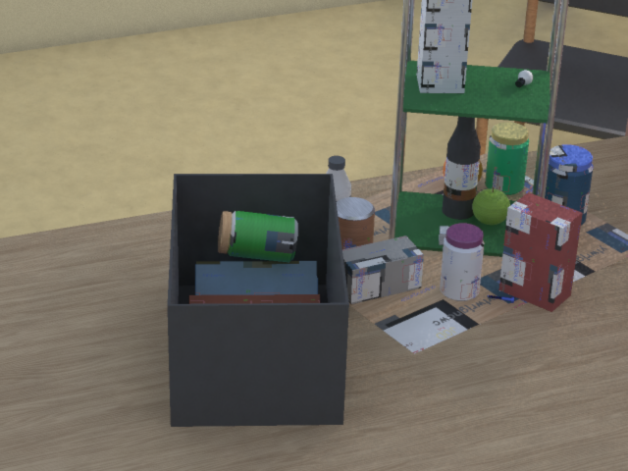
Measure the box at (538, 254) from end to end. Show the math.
Real span ≈ 18.0 cm
Edge pixels: (532, 304), (546, 200)
Apparent span = sqrt((546 - 532)^2 + (304 - 200)^2) = 105 px
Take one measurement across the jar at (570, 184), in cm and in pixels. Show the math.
Real span ≈ 7.8 cm
Edge pixels: (547, 181), (590, 187)
Apparent span = sqrt((590 - 547)^2 + (187 - 181)^2) = 43 px
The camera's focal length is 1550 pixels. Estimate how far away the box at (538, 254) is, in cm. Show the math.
Distance from the camera = focal length * real span / apparent span = 1550 * 18.0 / 105 = 265.7 cm
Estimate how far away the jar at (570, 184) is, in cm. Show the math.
Distance from the camera = focal length * real span / apparent span = 1550 * 7.8 / 43 = 281.2 cm
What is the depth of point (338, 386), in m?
2.301
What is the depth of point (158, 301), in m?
2.605
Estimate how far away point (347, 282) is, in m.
2.605
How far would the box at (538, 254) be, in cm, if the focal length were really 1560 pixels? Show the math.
Distance from the camera = focal length * real span / apparent span = 1560 * 18.0 / 105 = 267.4 cm
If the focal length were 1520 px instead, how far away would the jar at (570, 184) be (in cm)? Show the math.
Distance from the camera = focal length * real span / apparent span = 1520 * 7.8 / 43 = 275.7 cm
